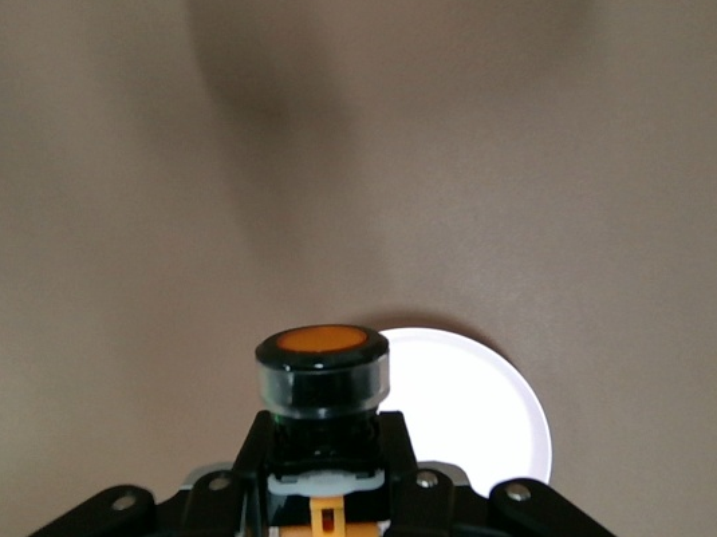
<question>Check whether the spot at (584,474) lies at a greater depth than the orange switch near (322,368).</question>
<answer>Yes.</answer>
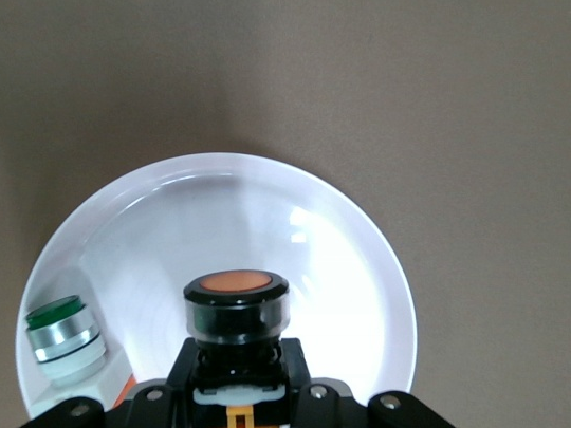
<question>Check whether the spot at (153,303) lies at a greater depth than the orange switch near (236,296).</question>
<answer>Yes.</answer>
